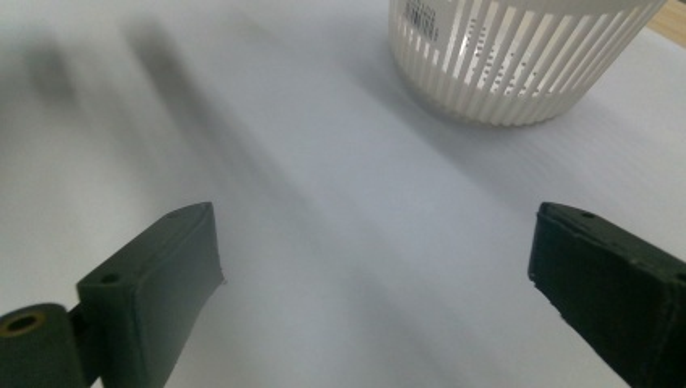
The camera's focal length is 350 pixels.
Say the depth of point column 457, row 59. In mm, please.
about 197 millimetres
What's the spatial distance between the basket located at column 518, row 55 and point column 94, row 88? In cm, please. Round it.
about 28 centimetres
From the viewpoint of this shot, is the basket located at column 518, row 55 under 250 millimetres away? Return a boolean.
true
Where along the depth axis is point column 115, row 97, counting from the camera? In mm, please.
about 248 millimetres
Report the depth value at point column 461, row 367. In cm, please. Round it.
about 16 centimetres
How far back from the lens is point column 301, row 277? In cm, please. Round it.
about 18 centimetres
